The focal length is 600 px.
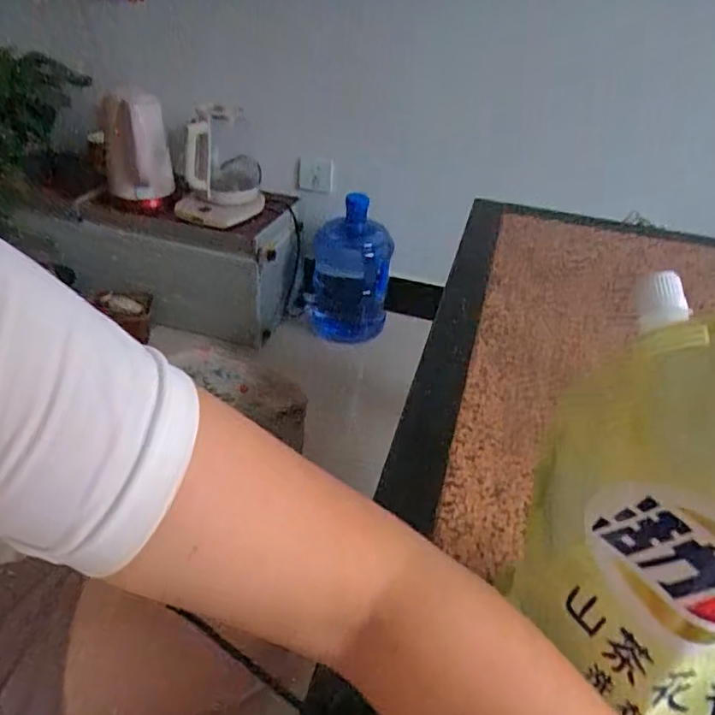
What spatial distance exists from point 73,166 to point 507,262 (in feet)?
4.215

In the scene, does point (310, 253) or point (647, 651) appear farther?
point (310, 253)

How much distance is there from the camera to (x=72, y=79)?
1.541 meters

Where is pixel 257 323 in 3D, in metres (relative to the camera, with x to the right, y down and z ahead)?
(-0.266, -0.089, 1.577)

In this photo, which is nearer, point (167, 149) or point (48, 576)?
point (48, 576)

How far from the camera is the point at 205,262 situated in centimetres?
149.7

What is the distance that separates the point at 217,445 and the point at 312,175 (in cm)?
141.7

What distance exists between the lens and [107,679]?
1.504ft

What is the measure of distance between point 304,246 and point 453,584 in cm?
154.3

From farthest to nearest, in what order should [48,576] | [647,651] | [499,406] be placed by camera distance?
[499,406] → [48,576] → [647,651]

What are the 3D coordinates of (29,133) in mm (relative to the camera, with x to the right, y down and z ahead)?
(-890, -607, 1616)

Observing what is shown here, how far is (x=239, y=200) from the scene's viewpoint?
1.426 meters

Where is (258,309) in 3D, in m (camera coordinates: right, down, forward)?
(-0.256, -0.125, 1.547)

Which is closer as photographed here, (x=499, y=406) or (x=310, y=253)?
(x=499, y=406)

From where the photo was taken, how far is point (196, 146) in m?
1.436

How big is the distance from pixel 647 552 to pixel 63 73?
1766mm

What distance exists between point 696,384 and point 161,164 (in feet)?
4.958

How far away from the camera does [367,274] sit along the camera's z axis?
161.4cm

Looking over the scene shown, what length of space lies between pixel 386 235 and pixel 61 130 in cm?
91.2

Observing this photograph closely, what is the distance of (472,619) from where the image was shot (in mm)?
259

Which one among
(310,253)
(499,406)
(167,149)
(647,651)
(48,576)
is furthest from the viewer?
(310,253)

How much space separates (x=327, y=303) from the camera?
1.777 meters

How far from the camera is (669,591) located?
0.266 meters
